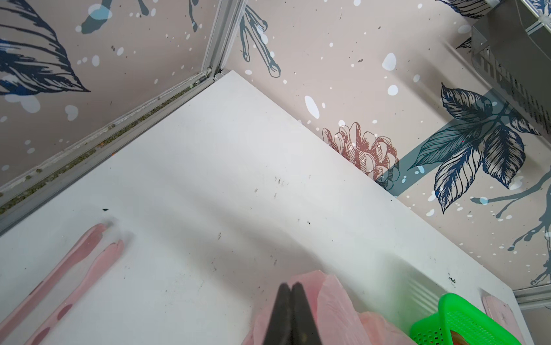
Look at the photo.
Depth reading at pixel x=122, y=171?
A: 33cm
B: 149cm
C: 70cm
Answer: A
Can you tell if pixel x=204, y=9 is closer to the camera than pixel x=58, y=285?
A: No
B: Yes
Answer: A
i need the depth for pixel x=107, y=48
A: 60cm
B: 115cm
C: 31cm
Answer: C
